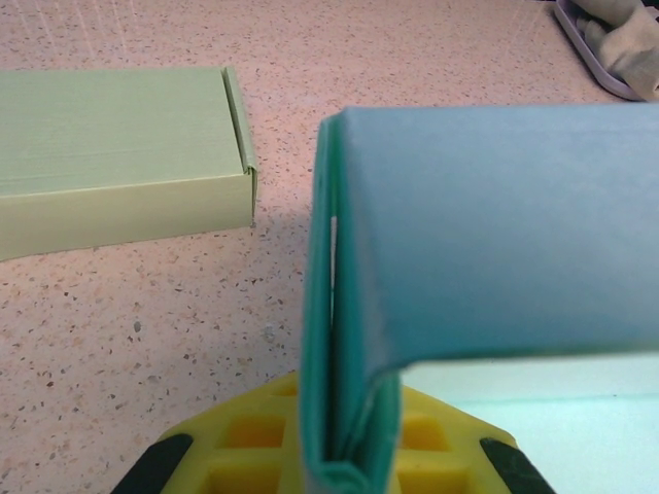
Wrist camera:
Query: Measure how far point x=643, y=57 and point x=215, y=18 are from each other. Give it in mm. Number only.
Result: 420
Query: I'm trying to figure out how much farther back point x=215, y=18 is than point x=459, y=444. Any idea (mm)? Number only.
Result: 326
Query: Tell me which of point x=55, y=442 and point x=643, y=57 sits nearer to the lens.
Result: point x=55, y=442
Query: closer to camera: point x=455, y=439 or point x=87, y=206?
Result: point x=455, y=439
